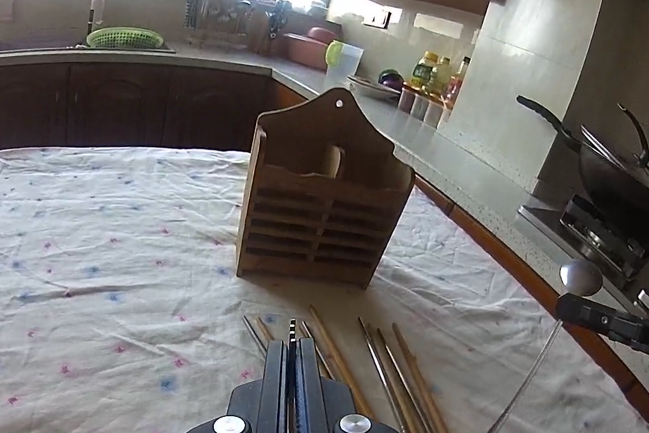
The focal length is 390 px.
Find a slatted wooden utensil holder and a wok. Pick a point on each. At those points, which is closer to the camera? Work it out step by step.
Slatted wooden utensil holder: pixel (328, 190), depth ≈ 34.1 cm
Wok: pixel (600, 168), depth ≈ 56.8 cm
Compare the depths: 34.1 < 56.8
Closer to the camera: slatted wooden utensil holder
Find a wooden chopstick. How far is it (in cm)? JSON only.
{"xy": [428, 406], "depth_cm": 30.0}
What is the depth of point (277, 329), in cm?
33.6
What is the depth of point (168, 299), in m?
0.330
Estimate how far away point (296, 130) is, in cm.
36.0
